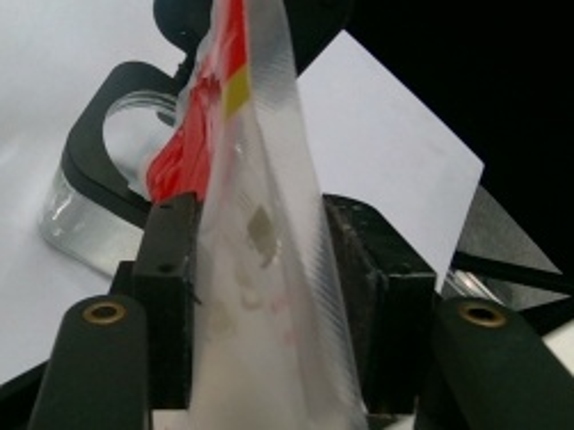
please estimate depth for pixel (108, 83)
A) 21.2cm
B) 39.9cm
A
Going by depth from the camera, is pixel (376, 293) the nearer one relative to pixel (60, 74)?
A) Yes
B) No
A
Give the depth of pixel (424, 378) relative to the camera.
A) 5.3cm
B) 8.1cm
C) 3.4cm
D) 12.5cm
B
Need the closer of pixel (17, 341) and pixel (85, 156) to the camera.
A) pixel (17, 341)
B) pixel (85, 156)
B
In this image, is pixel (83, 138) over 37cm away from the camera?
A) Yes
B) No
B
